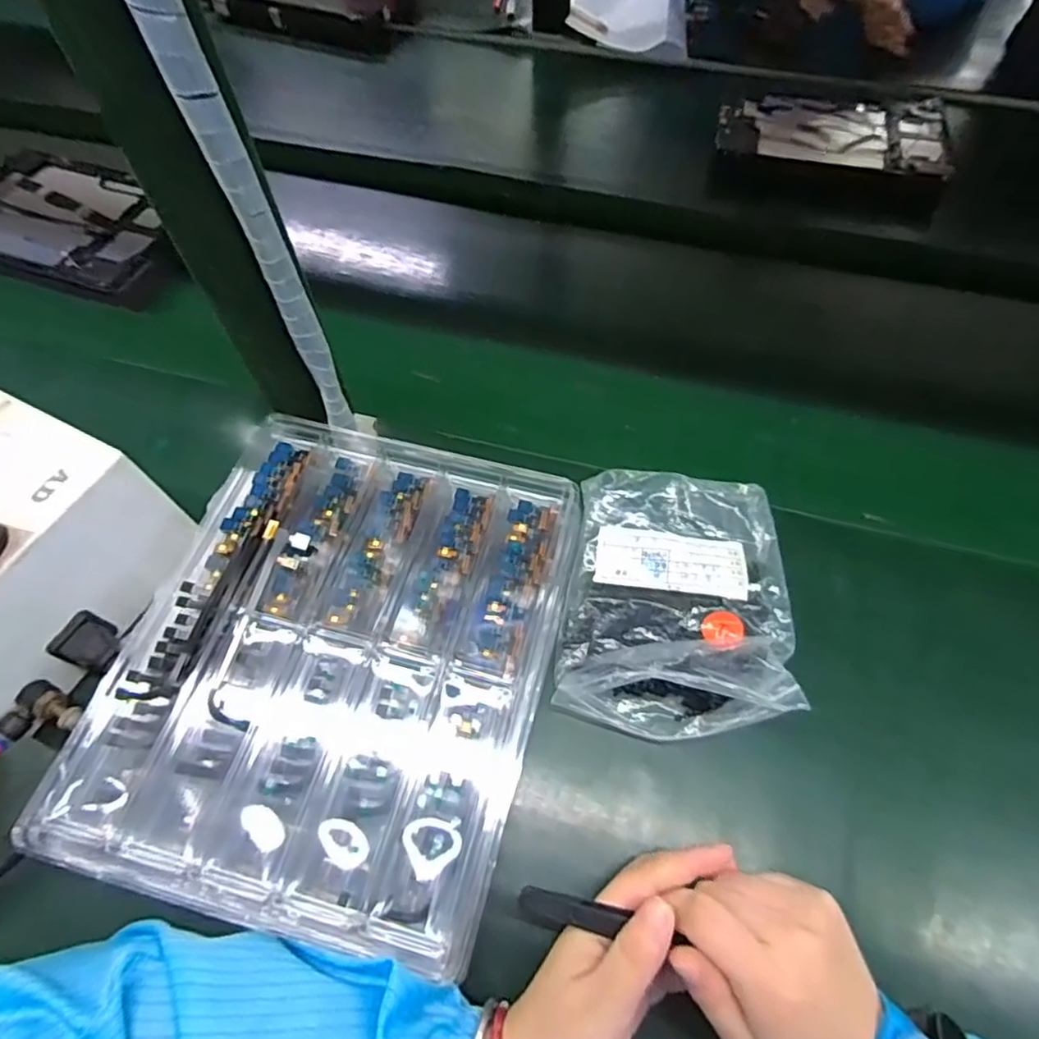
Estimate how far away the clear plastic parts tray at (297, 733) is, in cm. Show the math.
Endpoints: (365, 433), (233, 923)
Actual span ≈ 30.4 cm
Apparent span = sqrt((365 - 233)^2 + (923 - 433)^2) = 507 px
Focal length ≈ 600 px
Depth = focal length * actual span / apparent span = 600 * 30.4 / 507 = 36.0 cm
